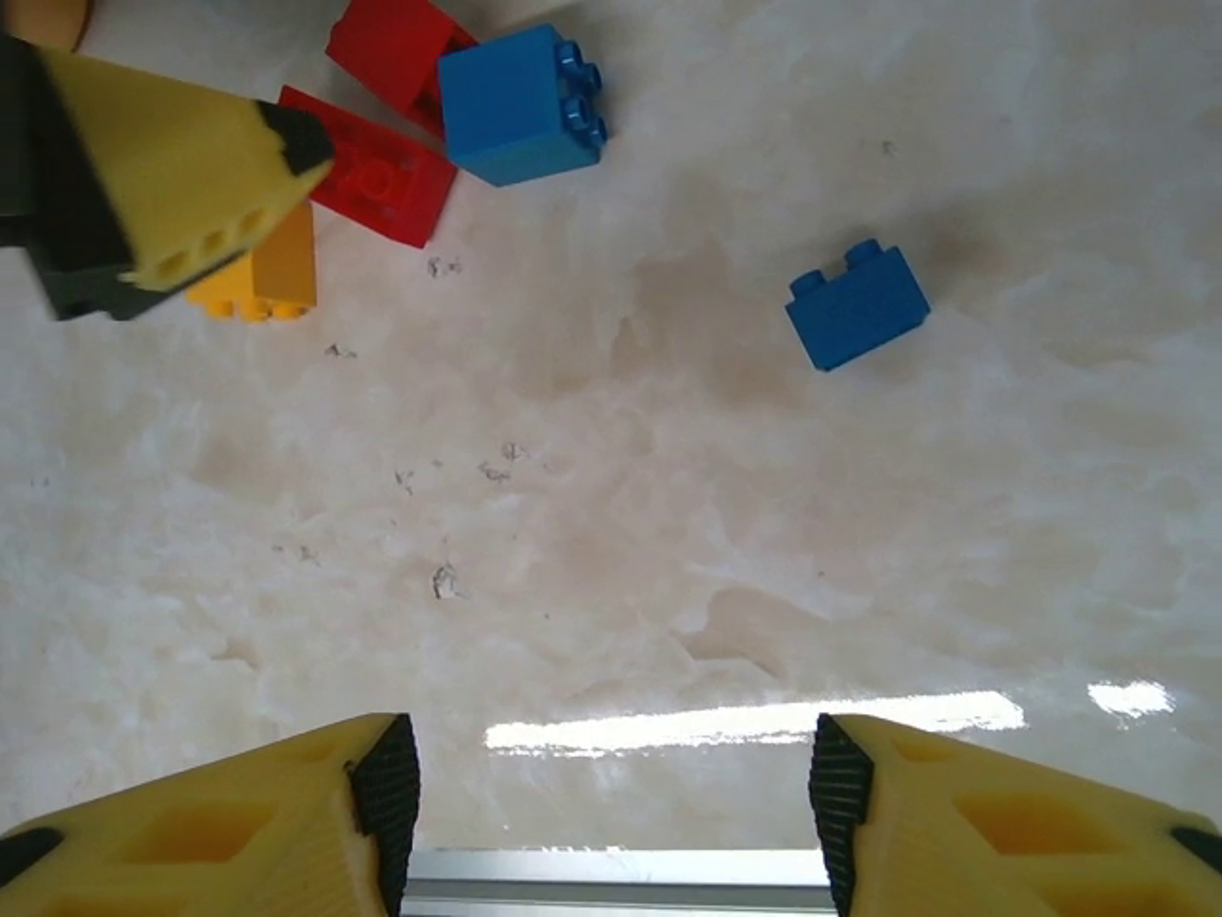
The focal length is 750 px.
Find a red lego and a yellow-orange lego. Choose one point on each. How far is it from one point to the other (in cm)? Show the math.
Red lego: at (388, 182), depth ≈ 24.6 cm
Yellow-orange lego: at (264, 285), depth ≈ 26.2 cm
Offset across the image ≈ 5.7 cm
Depth offset = 26.2 - 24.6 = 1.6 cm
Total distance = √(offset across the image² + depth offset²) = √(5.7² + 1.6²) = 5.9 cm
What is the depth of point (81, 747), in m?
0.354
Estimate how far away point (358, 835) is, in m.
0.074
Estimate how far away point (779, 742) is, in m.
0.240
